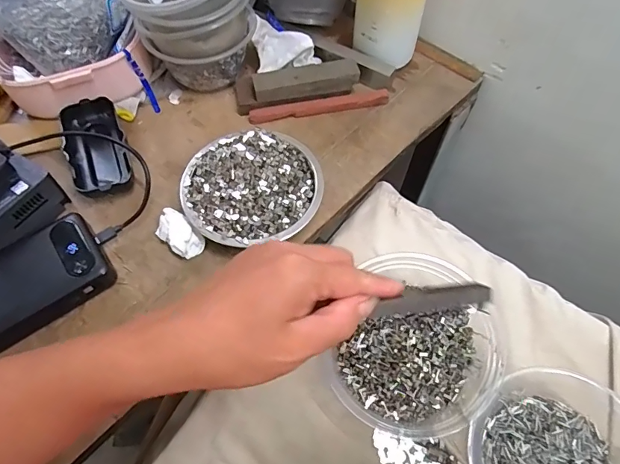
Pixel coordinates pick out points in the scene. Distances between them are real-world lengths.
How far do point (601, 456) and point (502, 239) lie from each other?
0.365 meters

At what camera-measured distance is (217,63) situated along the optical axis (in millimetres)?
428

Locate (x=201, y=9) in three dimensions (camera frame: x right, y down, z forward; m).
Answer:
(-0.097, -0.199, 0.376)

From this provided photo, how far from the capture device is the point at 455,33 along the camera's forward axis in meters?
0.482

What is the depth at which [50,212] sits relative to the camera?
14.91 inches

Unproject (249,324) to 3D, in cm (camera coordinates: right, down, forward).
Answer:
(-2.8, 4.3, 19.7)

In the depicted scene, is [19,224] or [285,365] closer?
[285,365]

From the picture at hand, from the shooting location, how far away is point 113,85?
42.6 centimetres

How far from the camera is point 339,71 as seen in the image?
435 mm

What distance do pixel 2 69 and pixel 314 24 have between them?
33.2cm

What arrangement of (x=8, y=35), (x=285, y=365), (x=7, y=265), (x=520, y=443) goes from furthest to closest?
(x=8, y=35) > (x=7, y=265) > (x=520, y=443) > (x=285, y=365)

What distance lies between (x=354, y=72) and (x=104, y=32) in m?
0.256

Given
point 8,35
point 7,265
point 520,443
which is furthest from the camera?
point 8,35

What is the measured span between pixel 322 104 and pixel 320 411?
29.8cm

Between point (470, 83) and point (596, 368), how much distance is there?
1.022 feet

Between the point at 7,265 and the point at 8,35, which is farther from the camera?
the point at 8,35

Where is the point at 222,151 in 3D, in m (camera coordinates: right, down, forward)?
(-0.080, -0.074, 0.385)

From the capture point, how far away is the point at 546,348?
362mm

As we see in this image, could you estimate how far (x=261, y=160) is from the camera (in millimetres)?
382

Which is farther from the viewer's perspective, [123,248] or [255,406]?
[123,248]

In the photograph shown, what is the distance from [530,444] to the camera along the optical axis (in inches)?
11.95

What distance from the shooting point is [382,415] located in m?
0.311

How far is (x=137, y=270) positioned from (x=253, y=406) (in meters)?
0.151
